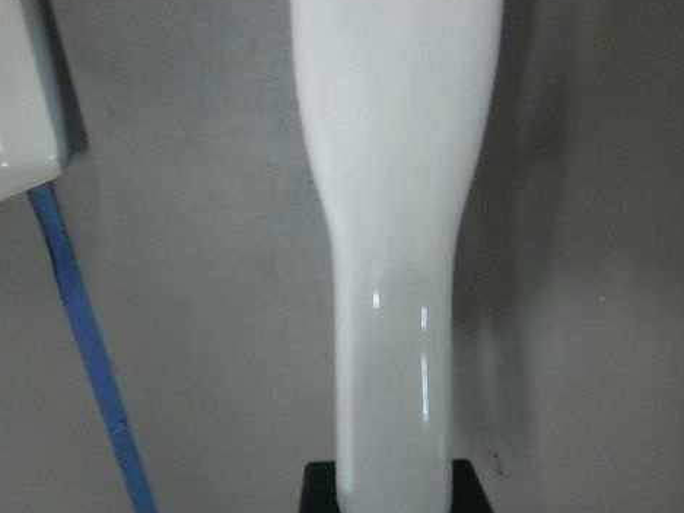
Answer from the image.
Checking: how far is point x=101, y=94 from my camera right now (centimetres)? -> It's roughly 19.7 cm from the lens.
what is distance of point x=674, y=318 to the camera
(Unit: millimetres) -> 200 mm from the camera.
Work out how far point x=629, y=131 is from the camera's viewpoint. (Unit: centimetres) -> About 18.1 cm.
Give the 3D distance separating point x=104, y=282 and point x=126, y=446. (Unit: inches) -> ~2.7 in
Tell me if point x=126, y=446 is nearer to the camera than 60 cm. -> yes
